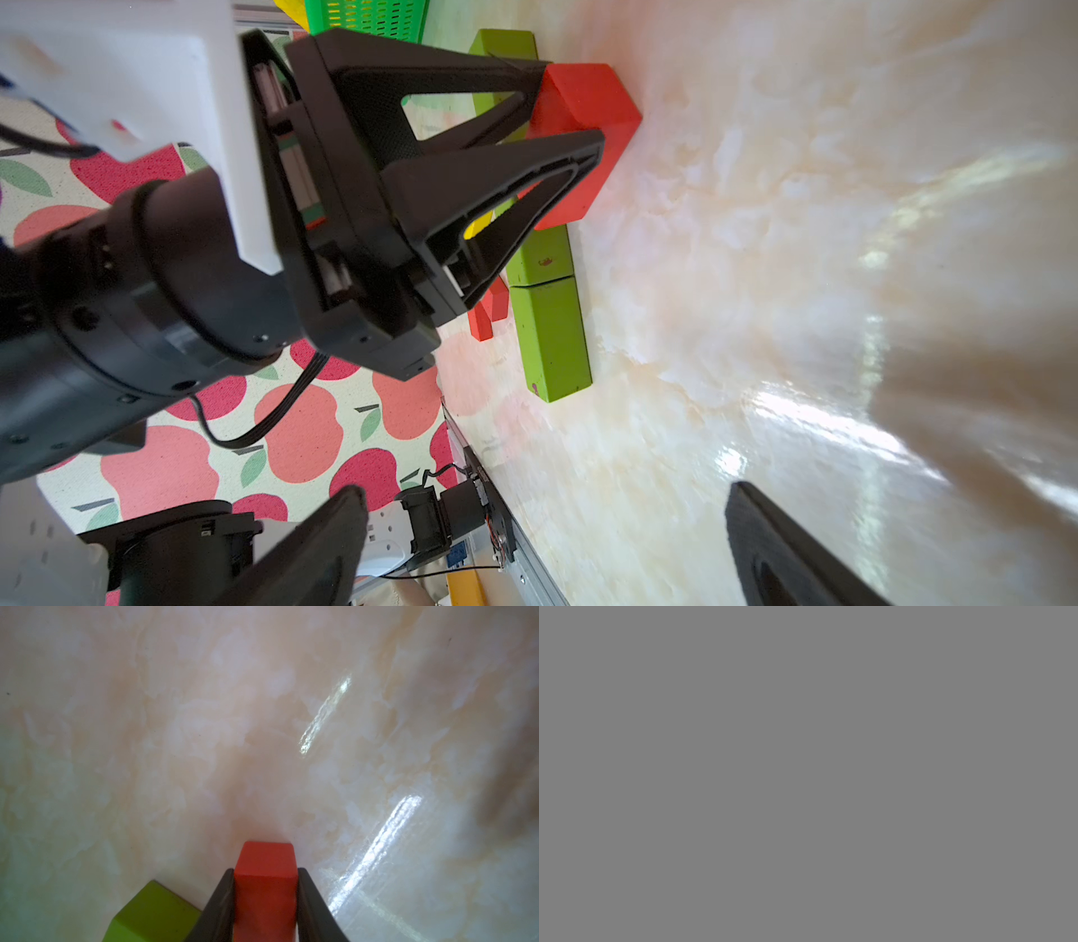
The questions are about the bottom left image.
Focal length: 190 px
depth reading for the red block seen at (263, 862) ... 3.5 inches.
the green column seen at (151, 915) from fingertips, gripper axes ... 2.5 inches left, then 1.0 inches down, then 0.1 inches back.
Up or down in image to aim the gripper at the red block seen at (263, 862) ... Up.
